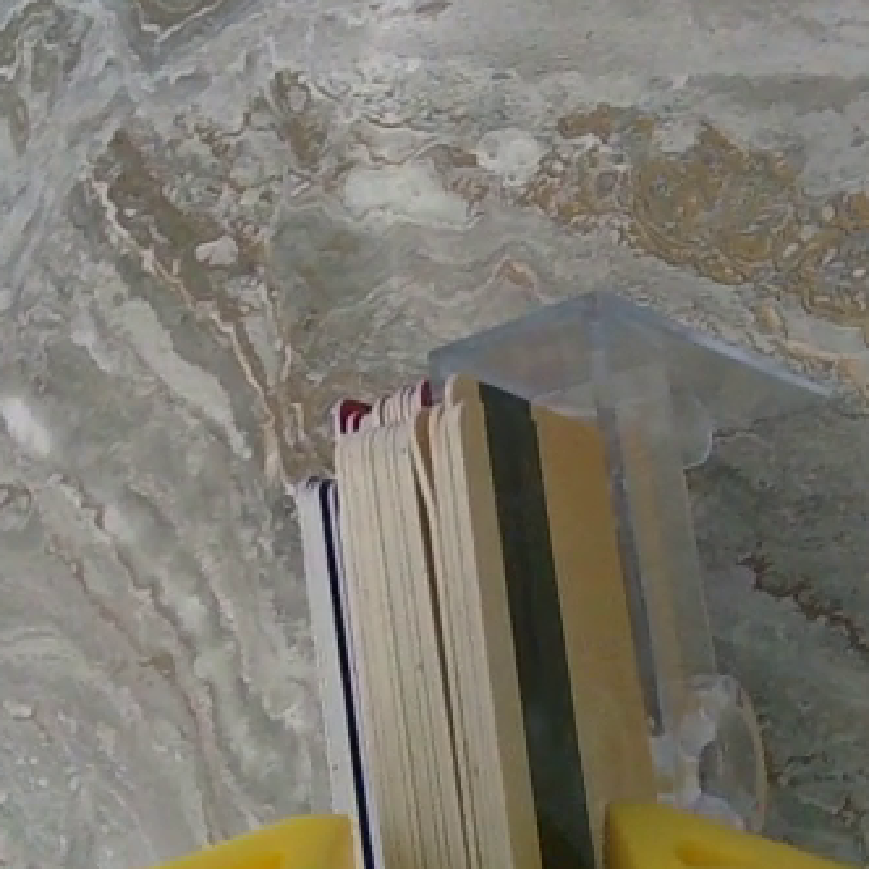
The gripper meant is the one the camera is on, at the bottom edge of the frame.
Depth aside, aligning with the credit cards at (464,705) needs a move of 1 mm left and 14 mm up.
